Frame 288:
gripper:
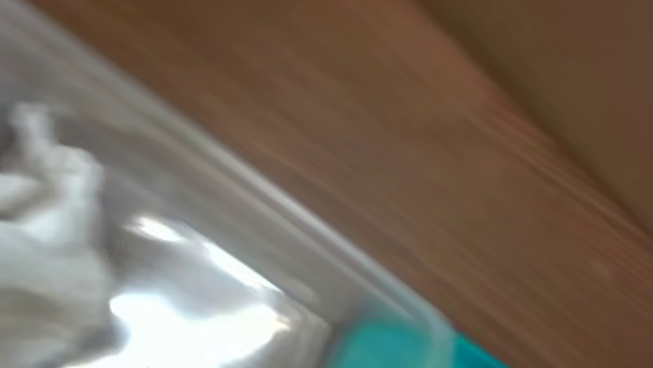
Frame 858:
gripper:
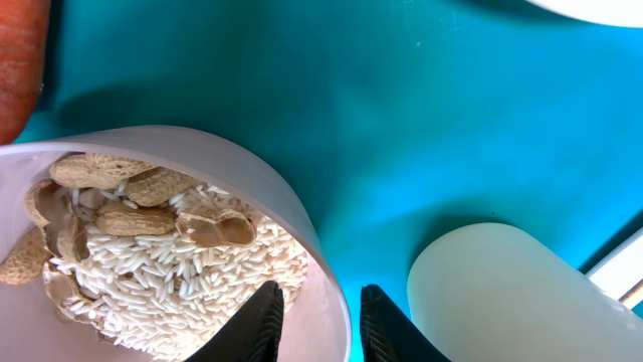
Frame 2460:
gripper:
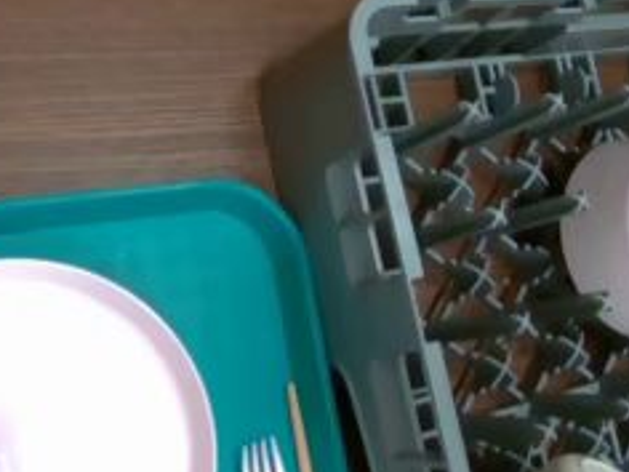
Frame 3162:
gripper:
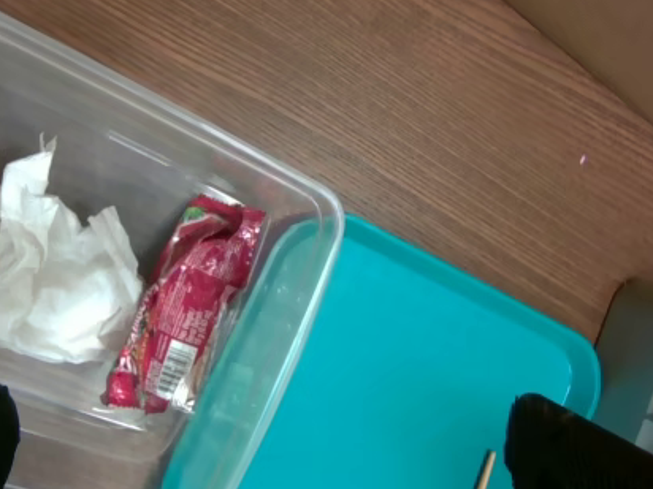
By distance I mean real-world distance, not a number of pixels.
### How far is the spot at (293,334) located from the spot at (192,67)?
18.4 centimeters

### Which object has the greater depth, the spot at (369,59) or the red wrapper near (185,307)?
The spot at (369,59)

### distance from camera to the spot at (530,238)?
42.6 centimeters

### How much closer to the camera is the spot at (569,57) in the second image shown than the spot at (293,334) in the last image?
14.0 centimeters

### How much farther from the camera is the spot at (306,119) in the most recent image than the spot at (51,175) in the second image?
24.9 centimeters

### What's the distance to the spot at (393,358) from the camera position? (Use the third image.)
40.6 centimeters

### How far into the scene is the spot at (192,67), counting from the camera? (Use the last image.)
31.5 centimeters

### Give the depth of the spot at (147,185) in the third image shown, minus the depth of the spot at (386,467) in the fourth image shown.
6.1 centimeters

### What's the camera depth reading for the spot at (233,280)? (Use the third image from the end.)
11.6 centimeters

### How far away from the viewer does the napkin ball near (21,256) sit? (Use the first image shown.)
22.4 centimeters

